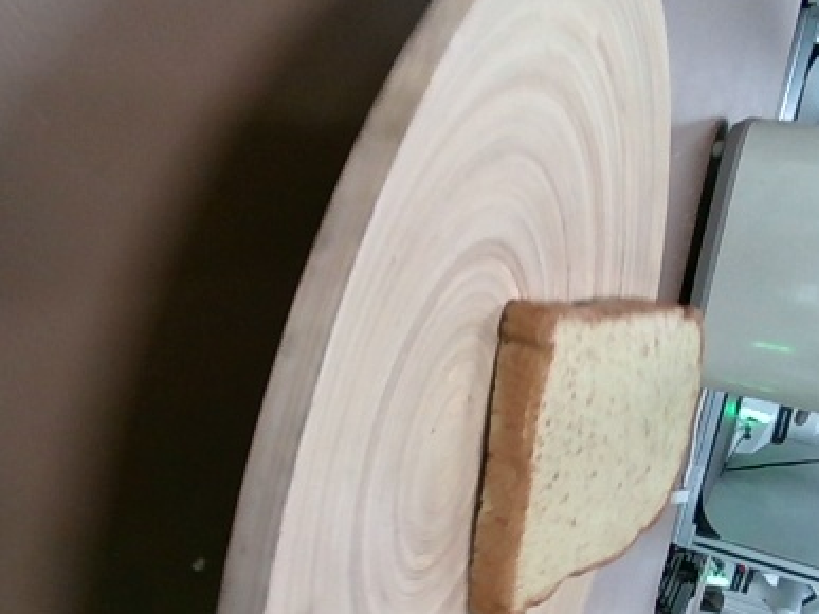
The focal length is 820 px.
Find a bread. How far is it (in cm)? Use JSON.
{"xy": [597, 380], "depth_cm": 28.9}
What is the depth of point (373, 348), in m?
0.177
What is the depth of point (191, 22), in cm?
14.0
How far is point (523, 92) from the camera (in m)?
0.214
